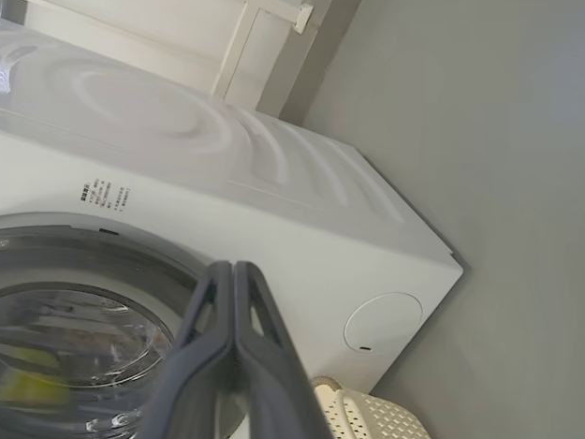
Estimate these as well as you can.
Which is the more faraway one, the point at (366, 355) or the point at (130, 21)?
the point at (130, 21)
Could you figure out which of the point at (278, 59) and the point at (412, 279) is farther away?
the point at (278, 59)
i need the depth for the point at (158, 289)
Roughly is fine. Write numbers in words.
four hundred seventy-three millimetres
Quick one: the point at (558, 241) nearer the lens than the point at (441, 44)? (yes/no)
yes
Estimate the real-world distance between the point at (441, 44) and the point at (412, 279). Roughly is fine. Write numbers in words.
four hundred thirty-six millimetres
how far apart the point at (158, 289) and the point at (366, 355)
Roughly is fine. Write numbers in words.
three hundred twenty-one millimetres
